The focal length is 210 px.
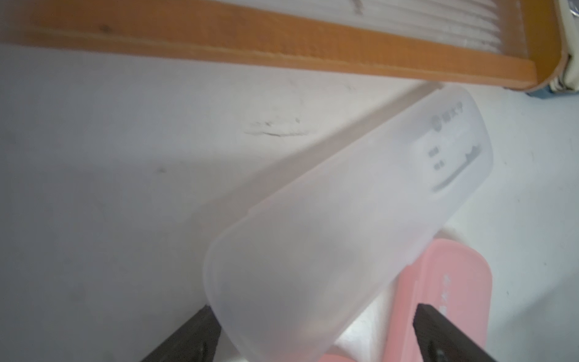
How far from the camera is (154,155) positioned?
98 millimetres

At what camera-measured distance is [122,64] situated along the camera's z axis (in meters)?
0.10

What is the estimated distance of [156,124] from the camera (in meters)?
0.10

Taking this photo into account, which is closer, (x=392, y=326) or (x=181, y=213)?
(x=181, y=213)

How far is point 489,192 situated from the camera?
17.1cm

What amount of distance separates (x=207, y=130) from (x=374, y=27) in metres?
0.12

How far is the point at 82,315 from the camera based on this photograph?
0.08 metres

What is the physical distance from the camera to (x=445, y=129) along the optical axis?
6.07 inches

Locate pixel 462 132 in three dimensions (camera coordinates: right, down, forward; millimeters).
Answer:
(143, -38, 162)

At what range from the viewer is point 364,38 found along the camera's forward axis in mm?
112

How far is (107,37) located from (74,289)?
8.6 centimetres

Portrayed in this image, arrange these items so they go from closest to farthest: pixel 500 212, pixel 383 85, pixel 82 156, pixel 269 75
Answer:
pixel 82 156
pixel 269 75
pixel 383 85
pixel 500 212

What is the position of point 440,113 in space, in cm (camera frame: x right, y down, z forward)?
(11.8, -4.9, 15.4)

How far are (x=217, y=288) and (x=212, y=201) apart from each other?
1.50 inches

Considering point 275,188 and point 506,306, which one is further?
point 506,306

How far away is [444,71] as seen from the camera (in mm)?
130

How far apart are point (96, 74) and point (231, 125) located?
5.4cm

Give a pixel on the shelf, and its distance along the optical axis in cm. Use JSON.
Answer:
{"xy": [282, 44], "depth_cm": 9.7}
